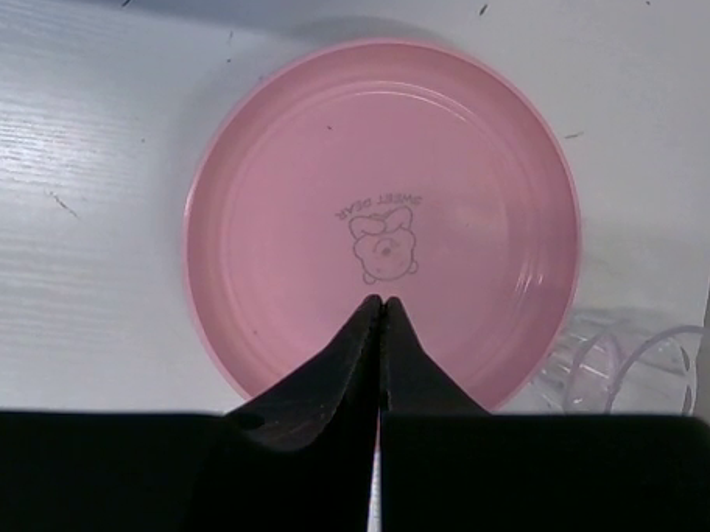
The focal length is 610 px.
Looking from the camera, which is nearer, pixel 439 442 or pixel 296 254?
pixel 439 442

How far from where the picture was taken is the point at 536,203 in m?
0.321

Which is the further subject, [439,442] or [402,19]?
[402,19]

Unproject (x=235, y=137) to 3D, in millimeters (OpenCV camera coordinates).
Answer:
(-54, -59, 282)

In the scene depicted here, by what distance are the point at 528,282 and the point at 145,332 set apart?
19.9 cm

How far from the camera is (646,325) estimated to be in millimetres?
357

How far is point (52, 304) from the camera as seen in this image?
0.287 metres

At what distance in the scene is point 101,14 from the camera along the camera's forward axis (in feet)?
0.903

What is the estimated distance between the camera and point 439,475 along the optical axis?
3.2cm

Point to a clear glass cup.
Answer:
(626, 369)

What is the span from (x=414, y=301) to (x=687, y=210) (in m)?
0.181

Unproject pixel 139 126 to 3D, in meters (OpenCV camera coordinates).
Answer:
(-0.098, -0.064, 0.285)

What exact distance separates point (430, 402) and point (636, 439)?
0.053 m

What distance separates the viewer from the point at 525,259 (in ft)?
1.091

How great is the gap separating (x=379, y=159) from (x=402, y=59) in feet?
0.165

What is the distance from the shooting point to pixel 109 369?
296mm

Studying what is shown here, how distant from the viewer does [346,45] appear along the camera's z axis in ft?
0.906

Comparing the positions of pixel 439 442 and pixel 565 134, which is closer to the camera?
pixel 439 442

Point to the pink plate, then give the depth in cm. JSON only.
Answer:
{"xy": [380, 217], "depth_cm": 31.2}
